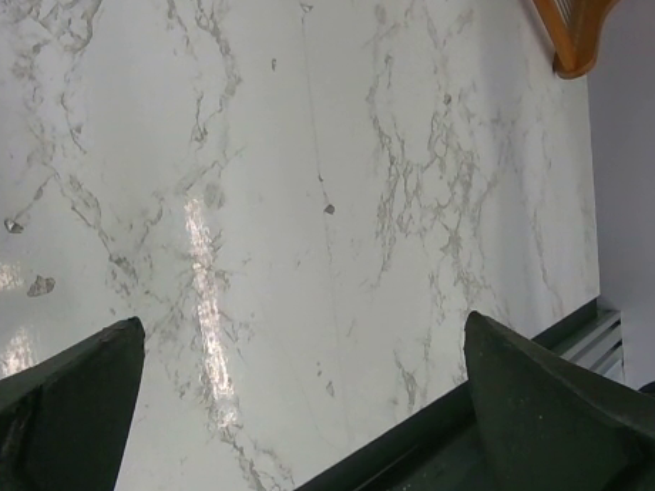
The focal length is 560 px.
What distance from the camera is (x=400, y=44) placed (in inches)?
15.77

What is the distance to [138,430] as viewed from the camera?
9.46 inches

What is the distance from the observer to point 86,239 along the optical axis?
0.741ft

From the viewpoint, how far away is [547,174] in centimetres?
60.0

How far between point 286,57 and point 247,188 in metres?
0.082

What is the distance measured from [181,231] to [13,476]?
0.607ft

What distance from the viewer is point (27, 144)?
0.210m

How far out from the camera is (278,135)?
309 mm

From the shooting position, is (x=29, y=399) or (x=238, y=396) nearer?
(x=29, y=399)

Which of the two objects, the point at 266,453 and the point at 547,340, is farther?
the point at 547,340

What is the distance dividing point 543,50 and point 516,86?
3.53 inches

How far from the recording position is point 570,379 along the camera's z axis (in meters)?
0.098

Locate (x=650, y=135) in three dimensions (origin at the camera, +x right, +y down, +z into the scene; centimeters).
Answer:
(41.5, -14.1, 73.1)

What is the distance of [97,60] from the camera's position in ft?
0.762

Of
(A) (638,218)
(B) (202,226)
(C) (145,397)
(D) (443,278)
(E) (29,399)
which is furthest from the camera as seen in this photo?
(A) (638,218)

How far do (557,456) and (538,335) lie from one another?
523 mm

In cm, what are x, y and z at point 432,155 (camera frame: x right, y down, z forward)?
(7.9, -6.8, 42.9)

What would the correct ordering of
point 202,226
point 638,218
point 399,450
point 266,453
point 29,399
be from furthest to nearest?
point 638,218, point 399,450, point 266,453, point 202,226, point 29,399

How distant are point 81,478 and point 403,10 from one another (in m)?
0.382

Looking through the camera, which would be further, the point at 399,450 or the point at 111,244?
the point at 399,450

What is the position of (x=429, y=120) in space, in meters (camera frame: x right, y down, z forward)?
(0.076, -0.094, 0.426)

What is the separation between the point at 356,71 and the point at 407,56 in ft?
0.212

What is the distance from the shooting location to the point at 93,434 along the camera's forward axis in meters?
0.112
